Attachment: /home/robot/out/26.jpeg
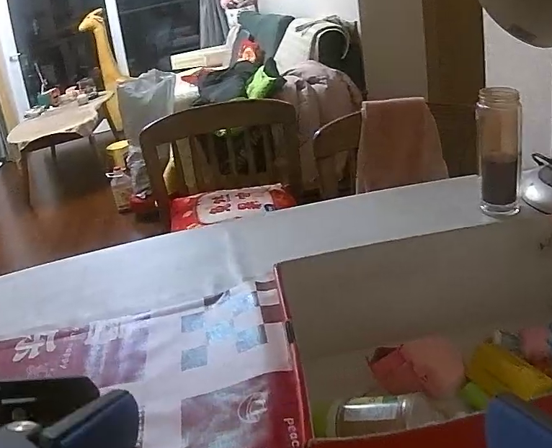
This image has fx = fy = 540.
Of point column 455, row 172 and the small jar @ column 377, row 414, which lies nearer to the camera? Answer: the small jar @ column 377, row 414
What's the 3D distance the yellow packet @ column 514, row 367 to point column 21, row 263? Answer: 2694 millimetres
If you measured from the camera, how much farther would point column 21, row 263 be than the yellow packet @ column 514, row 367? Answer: 2217 millimetres
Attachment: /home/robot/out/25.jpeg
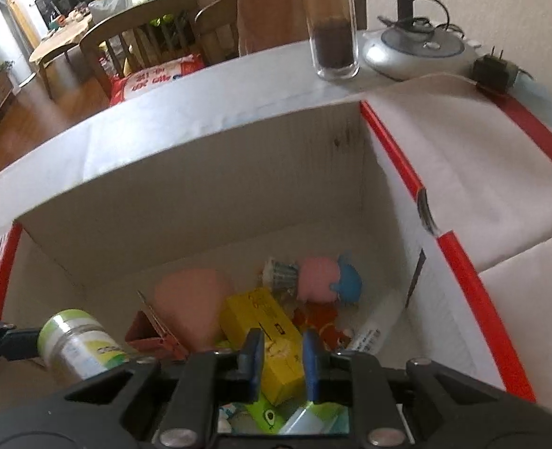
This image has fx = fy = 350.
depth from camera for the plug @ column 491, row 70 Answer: 362 millimetres
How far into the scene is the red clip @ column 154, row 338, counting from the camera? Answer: 215 millimetres
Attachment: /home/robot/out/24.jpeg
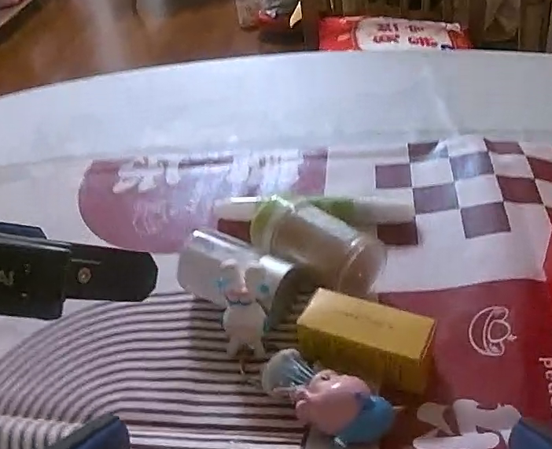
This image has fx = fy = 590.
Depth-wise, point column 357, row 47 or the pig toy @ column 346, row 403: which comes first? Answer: the pig toy @ column 346, row 403
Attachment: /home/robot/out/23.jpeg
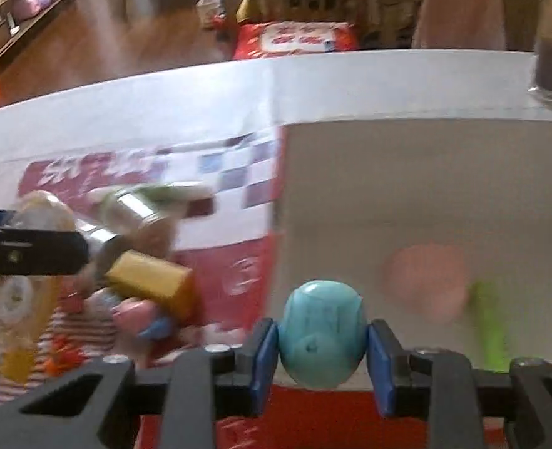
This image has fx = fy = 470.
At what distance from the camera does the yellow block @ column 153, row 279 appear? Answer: 365 millimetres
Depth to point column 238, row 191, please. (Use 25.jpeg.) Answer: 263 millimetres
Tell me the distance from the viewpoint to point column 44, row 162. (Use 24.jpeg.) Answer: 541 millimetres
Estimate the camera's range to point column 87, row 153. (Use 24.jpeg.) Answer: 542 millimetres
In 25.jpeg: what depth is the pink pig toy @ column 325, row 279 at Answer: 235 millimetres
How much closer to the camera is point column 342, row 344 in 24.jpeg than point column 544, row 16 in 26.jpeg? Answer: 241 millimetres
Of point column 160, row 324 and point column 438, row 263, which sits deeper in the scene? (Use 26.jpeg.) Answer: point column 160, row 324
